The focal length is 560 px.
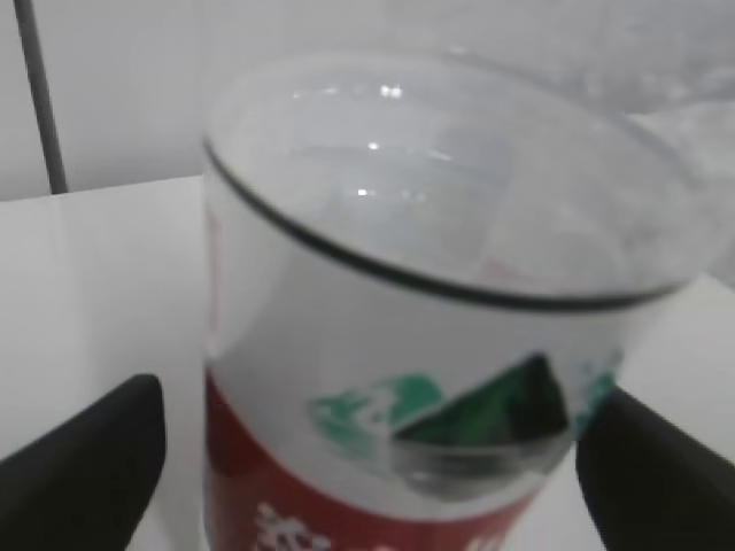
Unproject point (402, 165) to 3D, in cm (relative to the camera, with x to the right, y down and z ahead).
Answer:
(2.1, -5.5, 34.2)

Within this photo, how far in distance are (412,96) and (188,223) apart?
0.565 feet

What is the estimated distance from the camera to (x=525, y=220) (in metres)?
0.31

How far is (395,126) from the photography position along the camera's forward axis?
14.24 inches

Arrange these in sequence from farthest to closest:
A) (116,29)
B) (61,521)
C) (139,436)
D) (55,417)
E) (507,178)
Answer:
(507,178), (116,29), (55,417), (139,436), (61,521)

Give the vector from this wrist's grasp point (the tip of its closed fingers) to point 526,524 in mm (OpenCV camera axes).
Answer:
(43, 41, 44)

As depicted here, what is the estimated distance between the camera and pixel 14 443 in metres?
0.16

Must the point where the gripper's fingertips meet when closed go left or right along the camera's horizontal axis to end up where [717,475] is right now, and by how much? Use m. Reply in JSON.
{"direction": "right", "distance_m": 0.049}

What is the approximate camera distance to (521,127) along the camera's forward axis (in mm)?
422

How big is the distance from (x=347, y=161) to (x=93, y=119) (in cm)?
13.6

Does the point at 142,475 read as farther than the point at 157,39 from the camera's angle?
No

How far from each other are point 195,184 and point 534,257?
0.571 ft

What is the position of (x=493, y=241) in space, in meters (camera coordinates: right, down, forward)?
(0.064, -0.008, 0.287)

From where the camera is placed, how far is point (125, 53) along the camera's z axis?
0.25 m

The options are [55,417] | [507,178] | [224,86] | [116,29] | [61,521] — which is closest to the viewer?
[61,521]

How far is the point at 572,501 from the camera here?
0.17 m

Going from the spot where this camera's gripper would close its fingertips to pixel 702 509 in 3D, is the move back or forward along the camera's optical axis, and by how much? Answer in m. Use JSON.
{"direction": "back", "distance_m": 0.039}

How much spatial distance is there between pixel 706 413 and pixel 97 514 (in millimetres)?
207

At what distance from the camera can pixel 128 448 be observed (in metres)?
0.10

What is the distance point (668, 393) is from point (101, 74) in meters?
0.27

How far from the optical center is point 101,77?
248 millimetres

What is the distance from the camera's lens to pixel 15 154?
24.8 cm

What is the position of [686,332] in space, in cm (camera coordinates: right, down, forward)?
(14.0, 3.3, 25.0)

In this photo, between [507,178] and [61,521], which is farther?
[507,178]

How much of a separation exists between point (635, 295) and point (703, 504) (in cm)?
20.3

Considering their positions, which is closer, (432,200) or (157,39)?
(157,39)

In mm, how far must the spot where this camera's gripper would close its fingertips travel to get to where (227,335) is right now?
98
